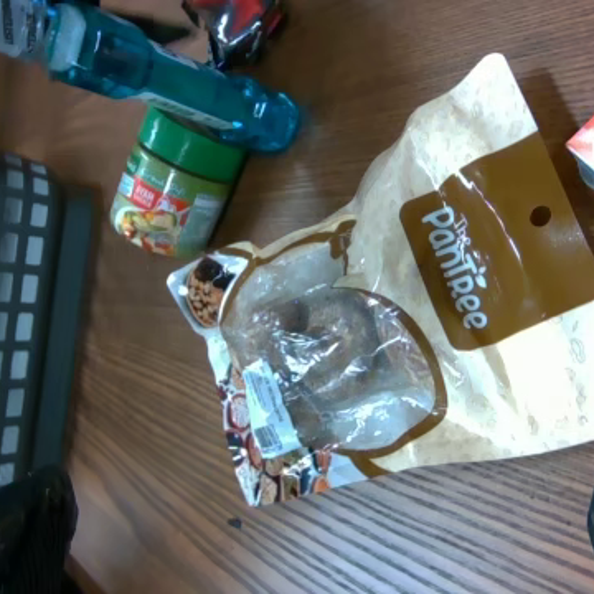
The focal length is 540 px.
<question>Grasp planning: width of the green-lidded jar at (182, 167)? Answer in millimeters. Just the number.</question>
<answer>63</answer>
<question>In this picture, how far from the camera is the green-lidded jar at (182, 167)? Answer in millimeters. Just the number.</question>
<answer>320</answer>
